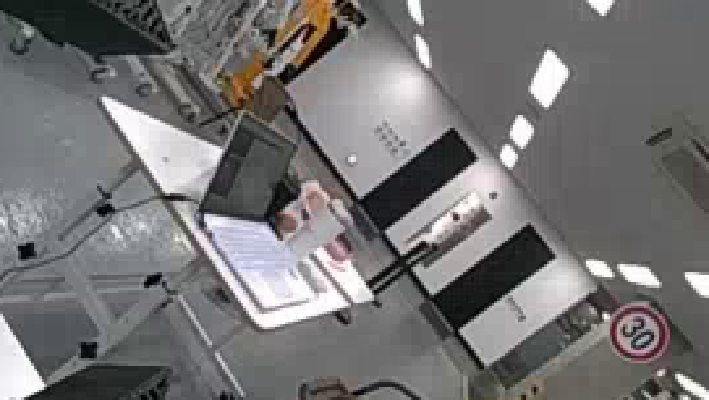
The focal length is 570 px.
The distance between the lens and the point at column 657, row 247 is 18.8 ft.
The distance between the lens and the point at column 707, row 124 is 11.1 ft.
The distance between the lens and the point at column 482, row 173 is 30.0 ft.
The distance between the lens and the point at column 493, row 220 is 30.4 ft.
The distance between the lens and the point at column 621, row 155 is 16.4 ft.
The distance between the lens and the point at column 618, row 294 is 29.1 ft.
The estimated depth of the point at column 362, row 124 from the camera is 29.3 ft.
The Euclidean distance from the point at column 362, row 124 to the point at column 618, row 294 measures 16.1 ft.
